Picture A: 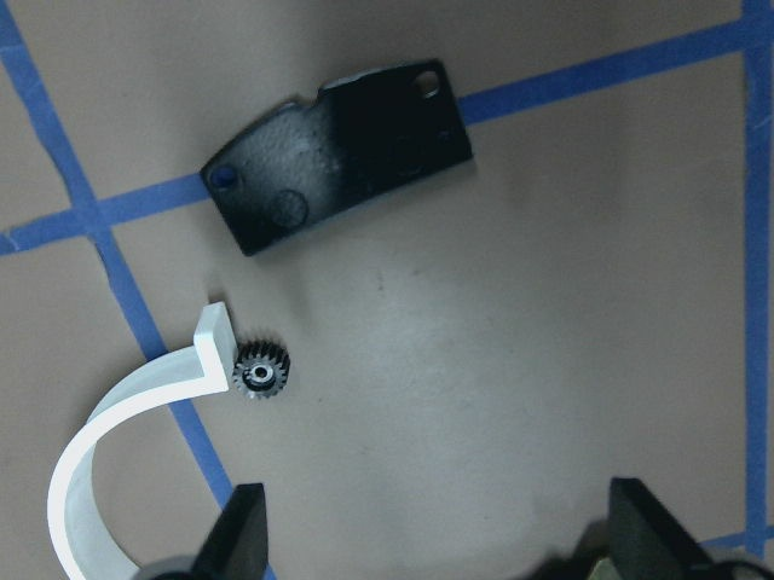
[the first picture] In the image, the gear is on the left.
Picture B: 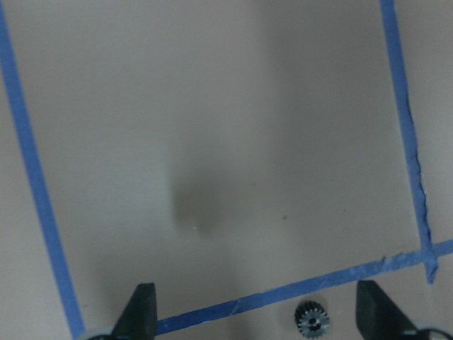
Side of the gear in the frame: right.
